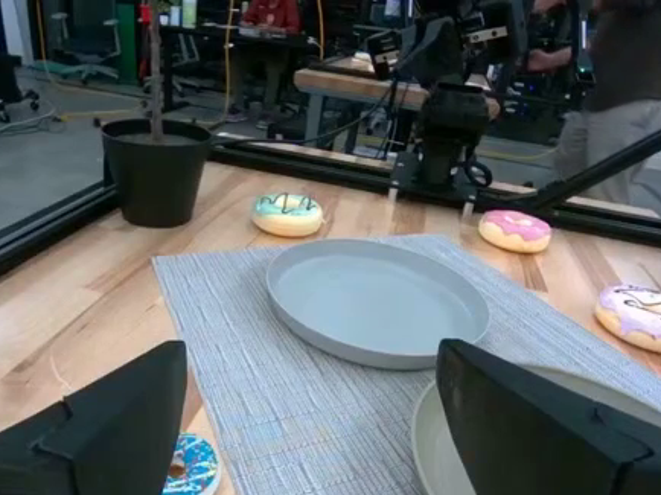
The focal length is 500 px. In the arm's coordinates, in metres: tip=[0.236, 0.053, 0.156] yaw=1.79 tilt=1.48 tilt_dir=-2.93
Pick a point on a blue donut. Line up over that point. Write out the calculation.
Blue donut: at (192, 465)
Spot straight below the gripper: below the image
Error right in the image ≈ -0.037 m
Error up in the image ≈ 0.102 m
Image right, in the arm's axes = (cos(yaw), sin(yaw)) = (cos(1.79), sin(1.79)) = (-0.217, 0.976)
Image up, in the arm's axes = (-sin(yaw), cos(yaw)) = (-0.976, -0.217)
Move = error right · image right + error up · image up = -0.037 · (-0.217, 0.976) + 0.102 · (-0.976, -0.217) = (-0.092, -0.058) m
Goal = tip + move = (0.236, 0.053) + (-0.092, -0.058) = (0.144, -0.005) m
Distance to move = √((-0.092)² + (-0.058)²) = 0.109 m
Lined up already (within 0.02 m)? 0.109 ≥ 0.02, so no
